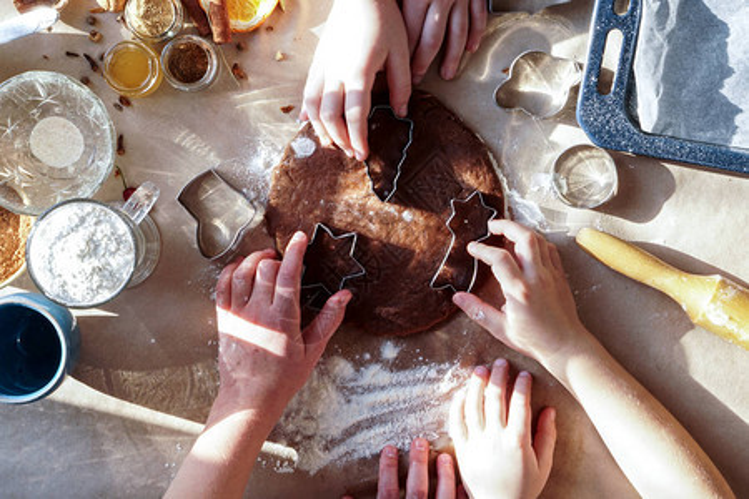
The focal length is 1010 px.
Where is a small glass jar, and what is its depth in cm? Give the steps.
Position in the image: (132, 69)
Edge pixels: (105, 54), (160, 83)
Size in the image = √((160 − 105)² + (83 − 54)²) = 62 px
Physical size ≈ 5.2 cm
Depth = focal length × physical size ÷ size in the image = 1010 × 5.2 ÷ 62 = 84.7 cm
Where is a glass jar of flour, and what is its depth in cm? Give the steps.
Position in the image: (94, 248)
Edge pixels: (30, 275), (153, 223)
Size in the image = √((153 − 30)² + (275 − 223)²) = 134 px
Physical size ≈ 10.2 cm
Depth = focal length × physical size ÷ size in the image = 1010 × 10.2 ÷ 134 = 76.9 cm
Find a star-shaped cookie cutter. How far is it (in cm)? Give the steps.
Position in the image: (451, 248)
Edge pixels: (445, 288), (478, 192)
Size in the image = √((478 − 445)² + (288 − 192)²) = 102 px
Physical size ≈ 8.3 cm
Depth = focal length × physical size ÷ size in the image = 1010 × 8.3 ÷ 102 = 82.2 cm
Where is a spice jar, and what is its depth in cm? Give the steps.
Position in the image: (190, 62)
Edge pixels: (163, 49), (215, 77)
Size in the image = √((215 − 163)² + (77 − 49)²) = 59 px
Physical size ≈ 4.9 cm
Depth = focal length × physical size ÷ size in the image = 1010 × 4.9 ÷ 59 = 83.9 cm
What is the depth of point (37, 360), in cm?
81.6
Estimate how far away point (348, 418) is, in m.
0.839
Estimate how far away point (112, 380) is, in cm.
84.5
